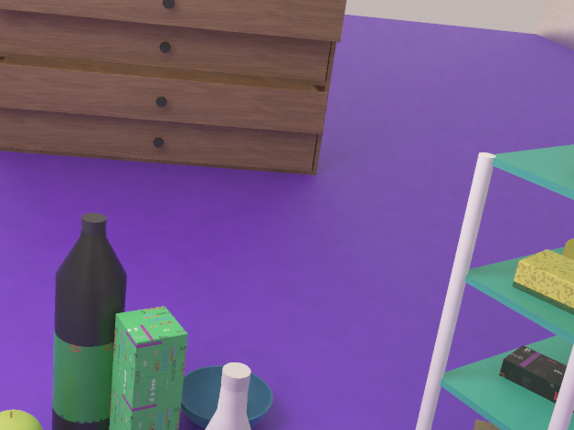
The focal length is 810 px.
Prompt: What's the 3D distance the bottle at (86, 334) to the sponge at (563, 282) in cm? Number only.
Response: 56.4

Prompt: the depth at the surface at (404, 199) in cm? Number only.
Response: 211.1

Prompt: What distance is there between the surface at (452, 372) and the box at (546, 377) in cm? Number only.
Response: 11.3

Prompt: Give me the range from the camera to the sponge at (563, 282). Measure in cm. Number only.
Response: 91.5

Prompt: Tell me the distance from the camera to the bottle at (86, 334). Measure in cm. Number only.
Response: 98.5

